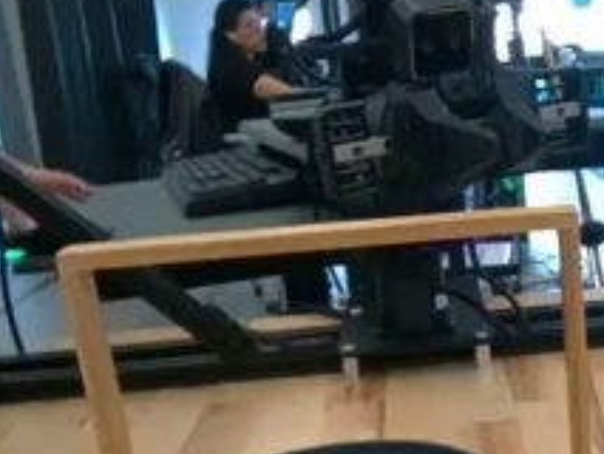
<question>Find the distance between the surface at (239, 404) and the camera. Report lengths in centimeters.</question>
<answer>72</answer>
<question>Is the surface at (151, 347) at less than 40cm from the camera?</question>
<answer>no</answer>
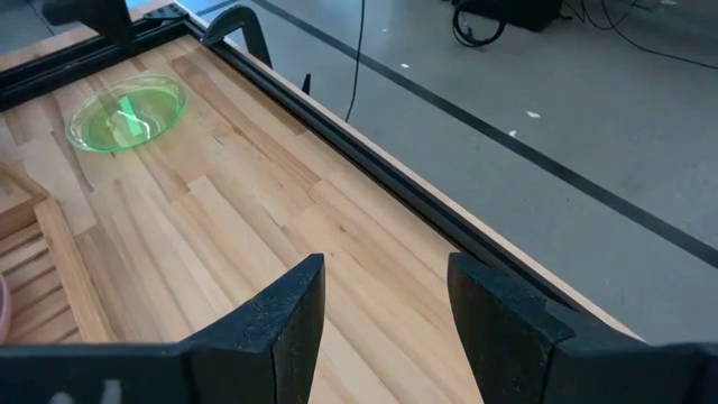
<question>Find the distance between the surface at (634, 196) and the camera. Report lengths in centimeters.</question>
<answer>140</answer>
<question>Is the surface at (264, 24) at less than 430cm from the camera?</question>
<answer>yes</answer>
